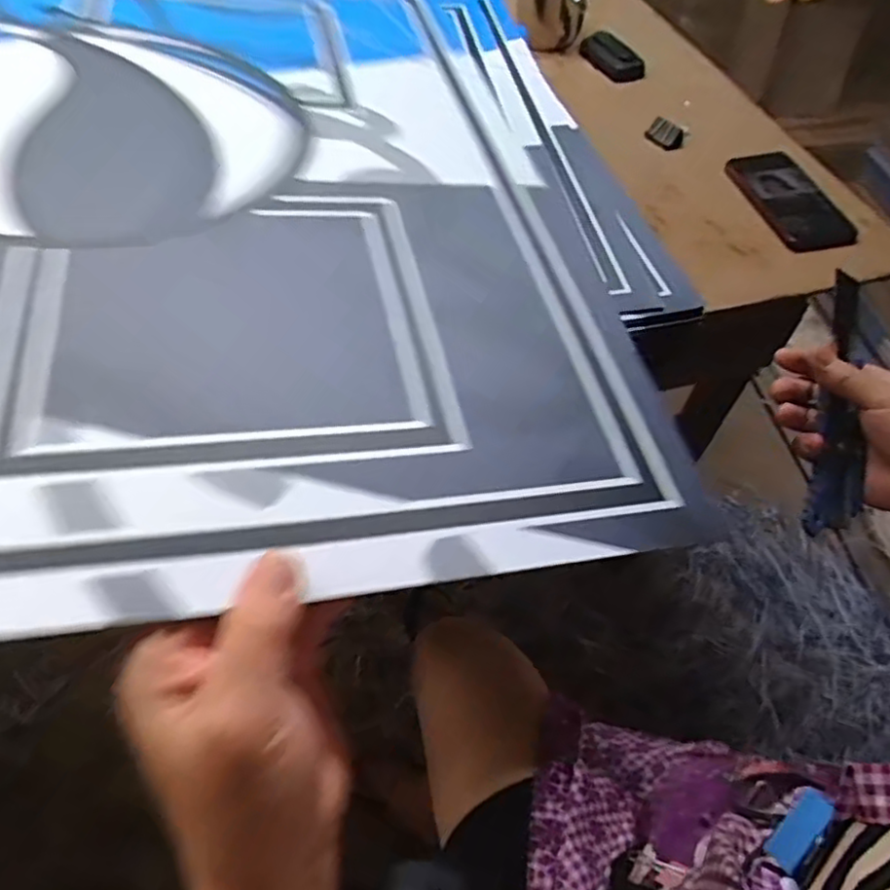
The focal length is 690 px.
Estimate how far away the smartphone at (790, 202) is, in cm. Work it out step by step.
Edge pixels: (745, 156), (832, 249)
True size parallel to the image plane: about 13.8 cm
Size in pixels = sqrt((832 - 745)^2 + (249 - 156)^2) = 127 px
Depth = focal length * true size / size in pixels = 690 * 13.8 / 127 = 75.0 cm
